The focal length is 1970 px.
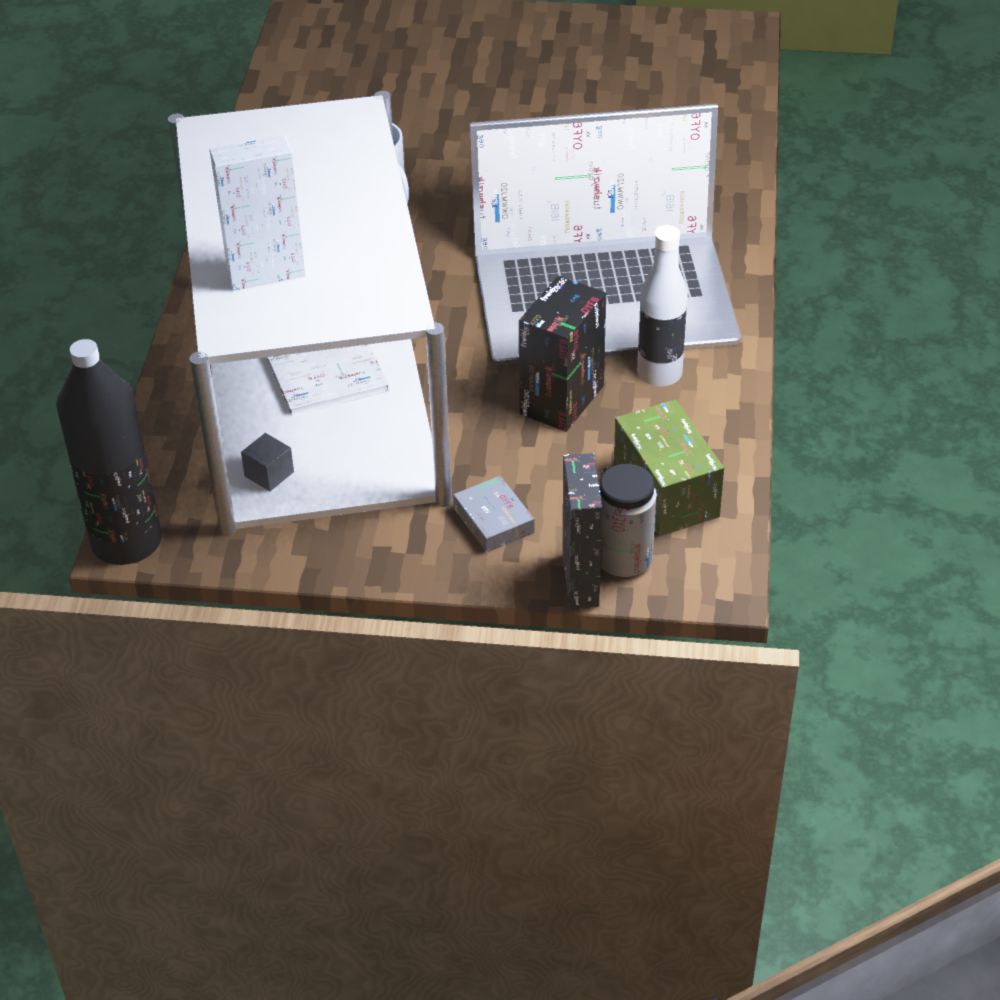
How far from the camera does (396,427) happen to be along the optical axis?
2.531 meters

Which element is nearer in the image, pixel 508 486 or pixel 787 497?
pixel 508 486

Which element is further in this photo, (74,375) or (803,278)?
(803,278)

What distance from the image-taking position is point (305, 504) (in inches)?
95.98

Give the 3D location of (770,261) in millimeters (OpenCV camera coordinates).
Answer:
(381, -336, 2772)

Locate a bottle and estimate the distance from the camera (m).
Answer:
[662, 314], 2.506 m

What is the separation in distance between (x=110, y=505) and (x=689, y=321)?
834 mm

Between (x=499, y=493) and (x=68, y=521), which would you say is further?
(x=68, y=521)

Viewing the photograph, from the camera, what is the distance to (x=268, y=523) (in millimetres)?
2430

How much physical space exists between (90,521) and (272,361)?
1.250 ft

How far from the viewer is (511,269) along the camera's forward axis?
2.748m

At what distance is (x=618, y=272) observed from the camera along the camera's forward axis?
107.86 inches

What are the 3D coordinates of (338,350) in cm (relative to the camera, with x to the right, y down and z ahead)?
(-21.5, -19.9, 261.8)

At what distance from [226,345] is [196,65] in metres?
2.210

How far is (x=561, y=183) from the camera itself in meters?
2.713

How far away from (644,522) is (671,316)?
0.341 metres

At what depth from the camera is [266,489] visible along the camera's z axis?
245.6cm

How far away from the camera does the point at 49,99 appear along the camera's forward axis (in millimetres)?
4198
